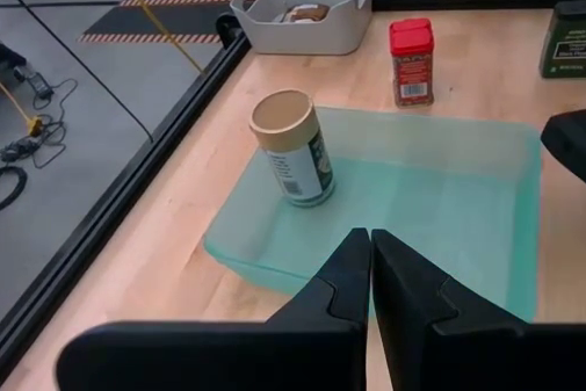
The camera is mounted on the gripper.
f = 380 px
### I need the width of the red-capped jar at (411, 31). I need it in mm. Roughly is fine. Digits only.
42

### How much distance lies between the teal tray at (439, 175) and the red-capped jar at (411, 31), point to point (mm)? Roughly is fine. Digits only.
168

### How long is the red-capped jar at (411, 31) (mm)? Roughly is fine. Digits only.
98

